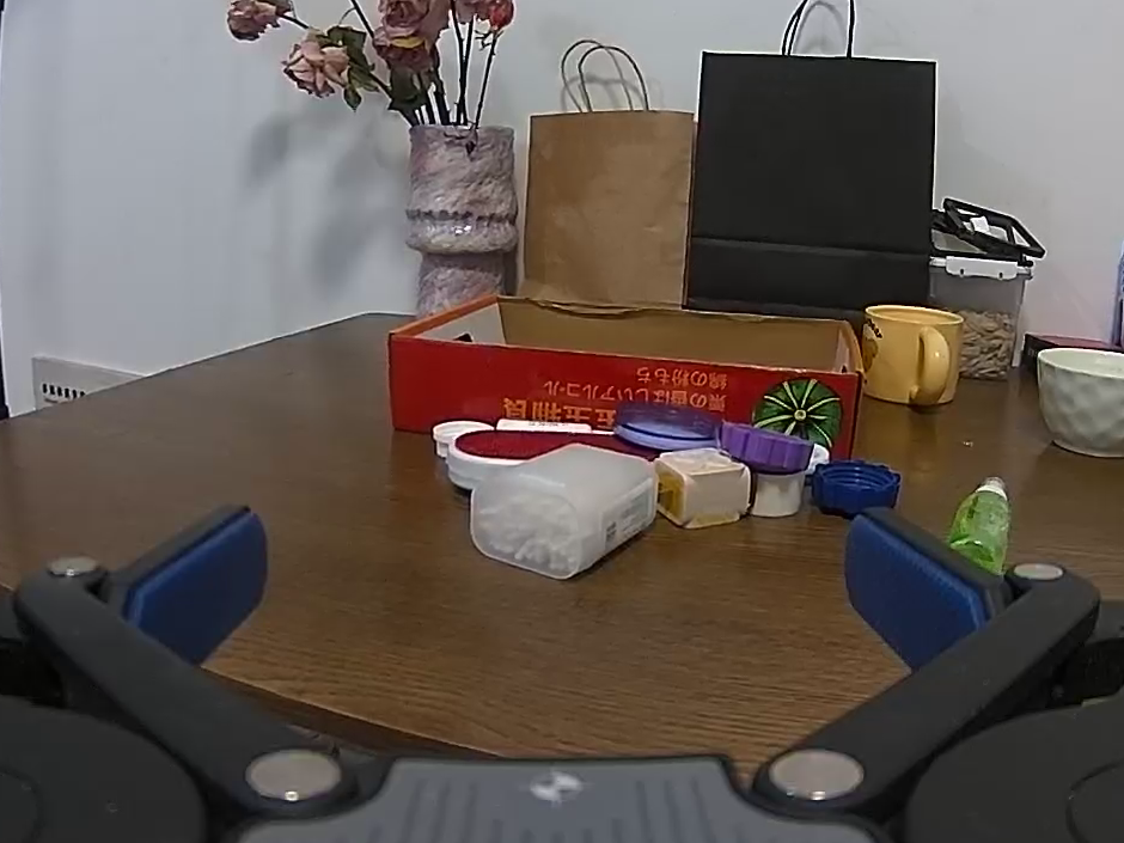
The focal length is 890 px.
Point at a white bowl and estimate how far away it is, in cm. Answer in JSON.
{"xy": [1105, 399], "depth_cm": 56.5}
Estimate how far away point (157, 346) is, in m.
1.330
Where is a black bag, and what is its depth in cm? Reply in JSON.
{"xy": [812, 183], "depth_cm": 87.9}
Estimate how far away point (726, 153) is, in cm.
90.8
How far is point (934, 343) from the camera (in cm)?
70.5
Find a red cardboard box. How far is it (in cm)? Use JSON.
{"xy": [494, 356], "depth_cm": 60.6}
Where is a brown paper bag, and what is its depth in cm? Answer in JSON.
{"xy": [606, 189], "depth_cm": 100.0}
